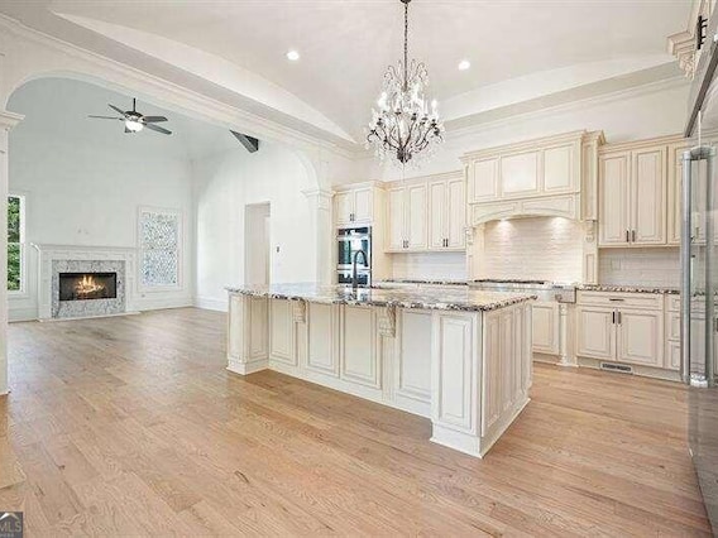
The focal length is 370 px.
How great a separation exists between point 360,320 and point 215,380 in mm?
1543

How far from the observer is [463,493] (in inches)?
72.4

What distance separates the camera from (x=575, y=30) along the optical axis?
3819mm

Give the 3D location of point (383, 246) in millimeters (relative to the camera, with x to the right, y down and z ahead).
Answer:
(401, -364, 6189)

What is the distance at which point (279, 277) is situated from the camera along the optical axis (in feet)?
25.5

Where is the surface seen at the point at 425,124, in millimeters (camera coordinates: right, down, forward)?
(592, -1297, 3377)

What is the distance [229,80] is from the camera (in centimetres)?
440

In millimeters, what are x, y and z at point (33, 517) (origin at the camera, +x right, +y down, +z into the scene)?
(-1398, 1066, 1571)

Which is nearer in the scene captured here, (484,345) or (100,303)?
(484,345)

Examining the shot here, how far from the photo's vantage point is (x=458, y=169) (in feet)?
18.6

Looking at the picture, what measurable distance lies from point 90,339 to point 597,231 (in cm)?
676

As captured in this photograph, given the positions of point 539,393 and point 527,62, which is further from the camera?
point 527,62

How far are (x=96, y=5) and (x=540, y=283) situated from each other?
521cm

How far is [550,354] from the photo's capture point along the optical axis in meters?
4.33

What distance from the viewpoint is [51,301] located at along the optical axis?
23.0ft

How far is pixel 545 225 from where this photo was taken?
4900 mm

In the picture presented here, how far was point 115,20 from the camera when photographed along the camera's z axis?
11.2ft

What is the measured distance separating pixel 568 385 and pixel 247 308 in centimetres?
314

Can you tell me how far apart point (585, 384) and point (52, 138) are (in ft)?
31.5

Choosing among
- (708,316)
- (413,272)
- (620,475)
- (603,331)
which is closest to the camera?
(708,316)

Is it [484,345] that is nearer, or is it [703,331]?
[703,331]

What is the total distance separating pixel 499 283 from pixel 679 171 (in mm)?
2063

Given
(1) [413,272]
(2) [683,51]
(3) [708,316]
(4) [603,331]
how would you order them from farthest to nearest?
(1) [413,272], (4) [603,331], (2) [683,51], (3) [708,316]
